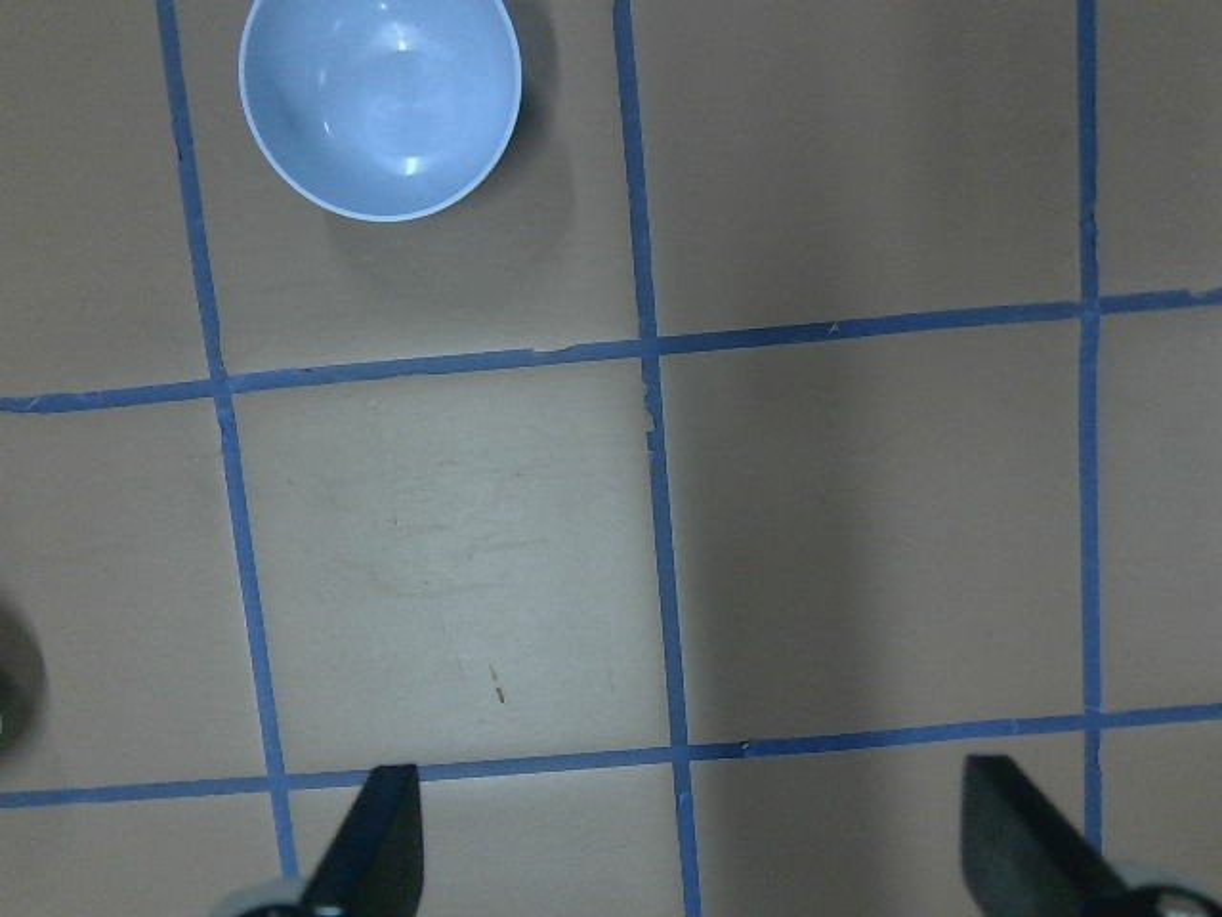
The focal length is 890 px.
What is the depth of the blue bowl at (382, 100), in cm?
43.0
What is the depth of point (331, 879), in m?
0.11
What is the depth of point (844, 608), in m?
0.51
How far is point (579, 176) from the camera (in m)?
0.48
